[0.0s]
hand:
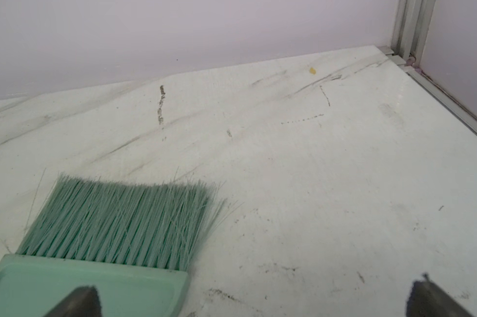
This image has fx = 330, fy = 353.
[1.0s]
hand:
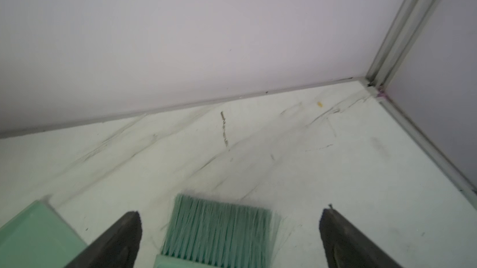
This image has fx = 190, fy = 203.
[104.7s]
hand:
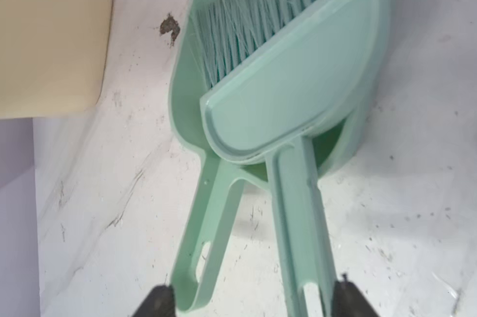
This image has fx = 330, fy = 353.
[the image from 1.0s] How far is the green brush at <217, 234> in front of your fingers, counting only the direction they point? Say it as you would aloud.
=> eight centimetres
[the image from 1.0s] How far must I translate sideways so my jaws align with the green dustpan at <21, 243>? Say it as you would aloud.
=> twenty-five centimetres to the left
